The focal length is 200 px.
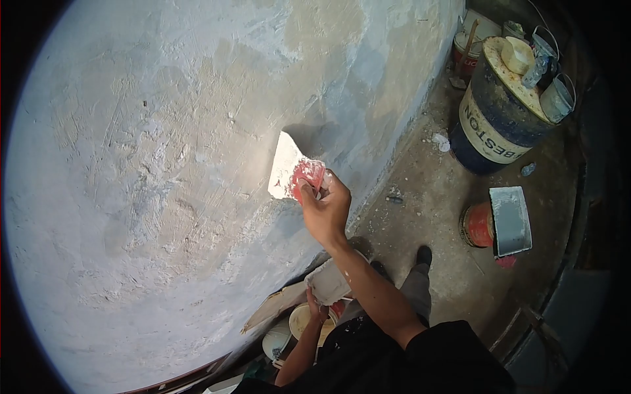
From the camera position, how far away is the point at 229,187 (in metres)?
0.32

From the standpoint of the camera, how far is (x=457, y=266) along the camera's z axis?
1.13 meters

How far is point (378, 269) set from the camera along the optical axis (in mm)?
1282

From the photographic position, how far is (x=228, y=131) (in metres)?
0.26

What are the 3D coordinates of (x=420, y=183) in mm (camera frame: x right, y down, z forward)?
(781, -100, 1330)

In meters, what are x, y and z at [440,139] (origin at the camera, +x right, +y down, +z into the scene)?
(1.001, -0.462, 1.311)

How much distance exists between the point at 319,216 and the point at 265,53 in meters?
0.25

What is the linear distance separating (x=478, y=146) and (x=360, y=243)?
1.07 metres

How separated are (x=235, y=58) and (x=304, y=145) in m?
0.26

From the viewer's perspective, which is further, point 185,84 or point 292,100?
point 292,100

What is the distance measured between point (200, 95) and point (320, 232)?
0.24m

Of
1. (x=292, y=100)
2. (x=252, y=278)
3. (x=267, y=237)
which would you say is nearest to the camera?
(x=292, y=100)

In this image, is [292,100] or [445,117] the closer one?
[292,100]

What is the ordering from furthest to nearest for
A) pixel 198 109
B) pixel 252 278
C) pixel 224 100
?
pixel 252 278 > pixel 224 100 > pixel 198 109

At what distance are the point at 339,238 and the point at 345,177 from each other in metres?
0.47

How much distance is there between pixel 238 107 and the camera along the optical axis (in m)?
0.24

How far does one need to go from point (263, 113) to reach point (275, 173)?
0.375 feet

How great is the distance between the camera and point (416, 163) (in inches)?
53.60

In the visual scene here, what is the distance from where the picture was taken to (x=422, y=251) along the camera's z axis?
1.21 m

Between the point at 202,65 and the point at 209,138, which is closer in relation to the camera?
the point at 202,65

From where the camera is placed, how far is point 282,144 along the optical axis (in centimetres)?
33.1

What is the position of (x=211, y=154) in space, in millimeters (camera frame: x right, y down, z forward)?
(-144, -62, 255)

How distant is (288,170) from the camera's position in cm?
33.6
